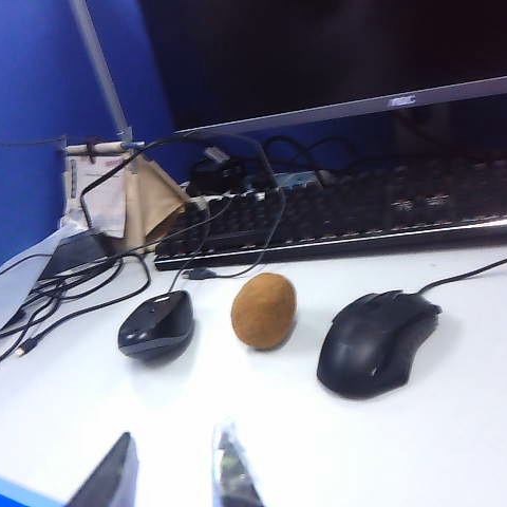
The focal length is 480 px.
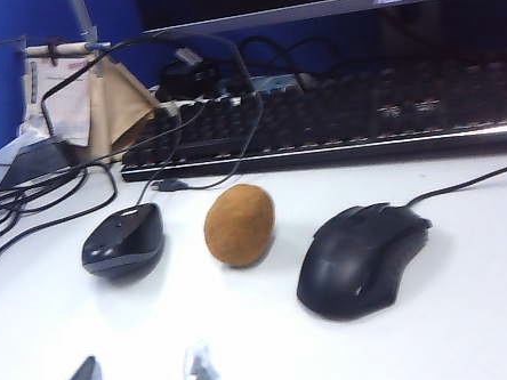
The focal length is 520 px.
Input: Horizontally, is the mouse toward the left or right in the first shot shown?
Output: right
